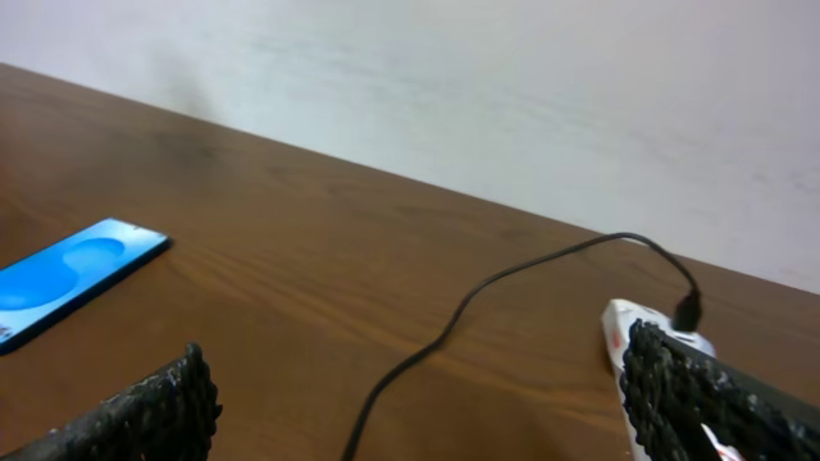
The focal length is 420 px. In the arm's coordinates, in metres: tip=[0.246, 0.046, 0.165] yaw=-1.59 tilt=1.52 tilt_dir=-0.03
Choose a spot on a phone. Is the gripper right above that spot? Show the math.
Phone: pixel (53, 282)
Going straight down, the gripper lands: below the image
Gap right in the image ≈ -0.253 m
Gap up in the image ≈ 0.197 m
Image right, in the arm's axes = (cos(yaw), sin(yaw)) = (cos(-1.59), sin(-1.59)) = (-0.019, -1.000)
Image up, in the arm's axes = (-sin(yaw), cos(yaw)) = (1.000, -0.019)
Move = gap right · image right + gap up · image up = -0.253 · (-0.019, -1.000) + 0.197 · (1.000, -0.019) = (0.202, 0.249) m
Goal = tip + move = (0.246, 0.046) + (0.202, 0.249) = (0.448, 0.295) m
Distance to move = √(0.202² + 0.249²) = 0.321 m
Lined up (within 0.02 m)? 0.321 ≥ 0.02, so no
